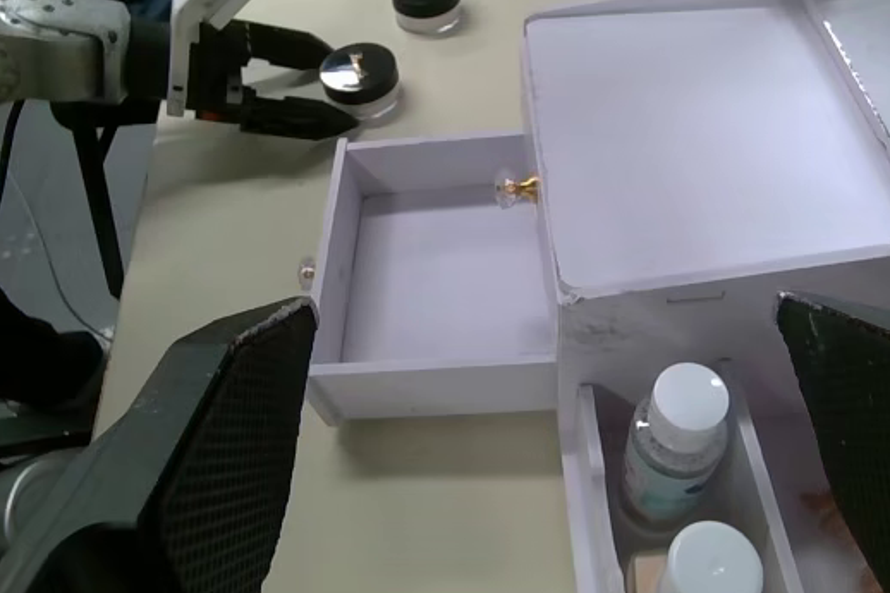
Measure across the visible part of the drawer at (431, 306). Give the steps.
Actual size ≈ 15.0 cm
Edge pixels: (425, 140), (435, 415)
Apparent size = √((435 − 425)² + (415 − 140)²) = 275 px
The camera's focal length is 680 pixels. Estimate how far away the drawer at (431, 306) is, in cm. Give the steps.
Depth = focal length × actual size / apparent size = 680 × 15.0 / 275 = 37.1 cm
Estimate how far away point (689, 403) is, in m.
0.20
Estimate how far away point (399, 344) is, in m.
0.35
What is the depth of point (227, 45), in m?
0.41
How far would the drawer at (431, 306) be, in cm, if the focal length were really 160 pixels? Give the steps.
Depth = focal length × actual size / apparent size = 160 × 15.0 / 275 = 8.7 cm
